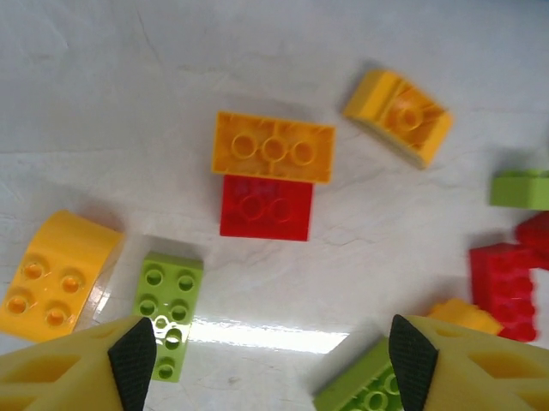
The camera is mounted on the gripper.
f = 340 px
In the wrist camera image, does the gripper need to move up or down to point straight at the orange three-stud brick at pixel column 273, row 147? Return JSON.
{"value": "up"}
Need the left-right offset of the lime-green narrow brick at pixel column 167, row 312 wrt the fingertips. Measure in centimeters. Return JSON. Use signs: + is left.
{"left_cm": 5.4}
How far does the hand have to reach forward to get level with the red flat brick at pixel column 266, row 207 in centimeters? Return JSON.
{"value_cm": 9.2}
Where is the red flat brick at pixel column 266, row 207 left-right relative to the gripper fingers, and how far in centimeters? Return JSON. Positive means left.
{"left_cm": 0.2}
